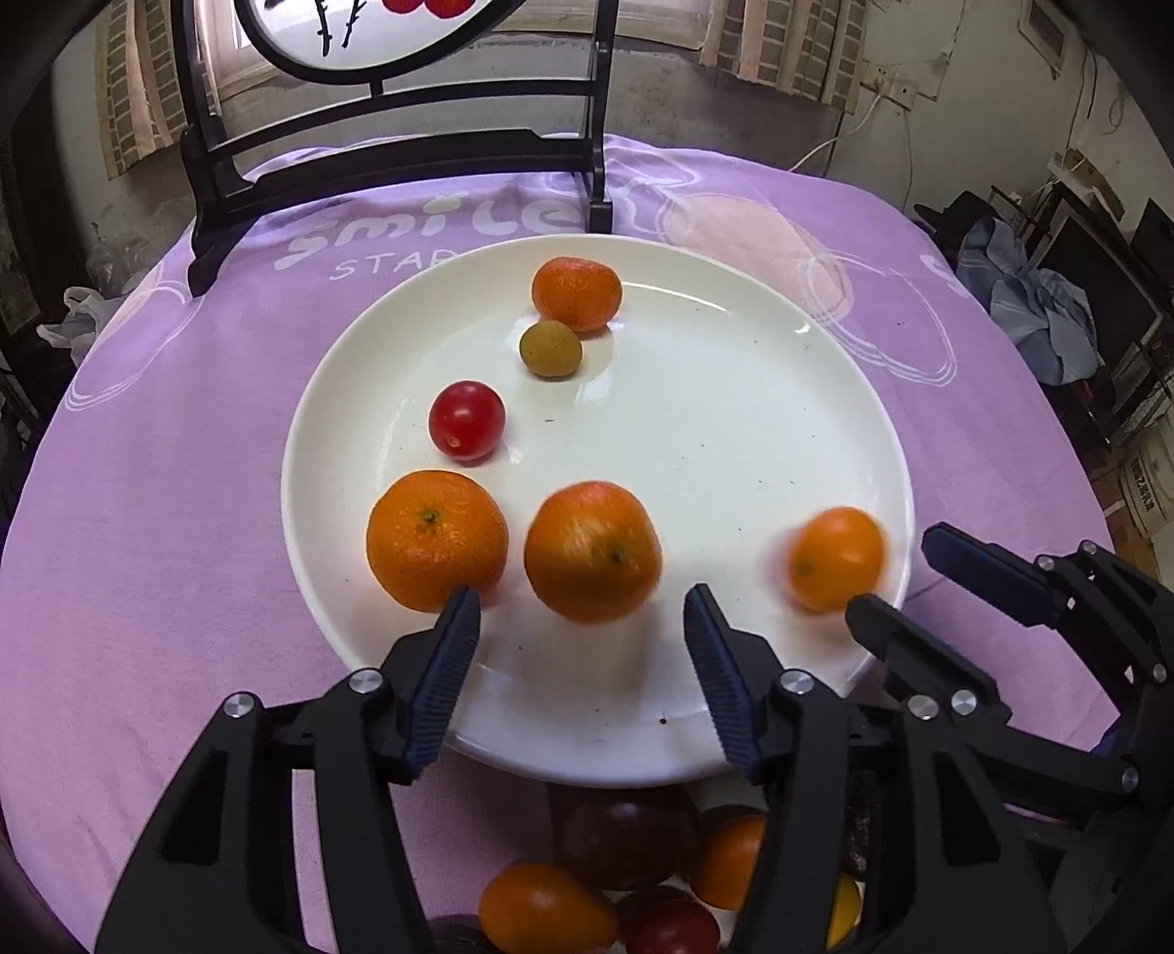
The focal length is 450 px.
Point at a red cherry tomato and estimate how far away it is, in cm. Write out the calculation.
Location: (467, 420)
Opposite edges: (467, 380), (467, 463)
Size in pixels = 463 - 380 = 83 px
True size ≈ 3.1 cm
Depth = focal length · true size / size in pixels = 450 · 3.1 / 83 = 16.8 cm
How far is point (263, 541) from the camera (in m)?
0.154
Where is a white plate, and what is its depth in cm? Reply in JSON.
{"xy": [771, 412], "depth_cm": 20.3}
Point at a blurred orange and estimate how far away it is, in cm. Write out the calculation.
Location: (593, 551)
Opposite edges: (565, 487), (616, 620)
Size in pixels = √((616 - 565)² + (620 - 487)²) = 142 px
True size ≈ 4.1 cm
Depth = focal length · true size / size in pixels = 450 · 4.1 / 142 = 13.0 cm
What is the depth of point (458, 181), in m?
0.319
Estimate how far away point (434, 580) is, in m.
0.122
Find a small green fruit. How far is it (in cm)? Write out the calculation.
Location: (551, 349)
Opposite edges: (519, 350), (582, 350)
Size in pixels = 582 - 519 = 63 px
True size ≈ 2.8 cm
Depth = focal length · true size / size in pixels = 450 · 2.8 / 63 = 20.0 cm
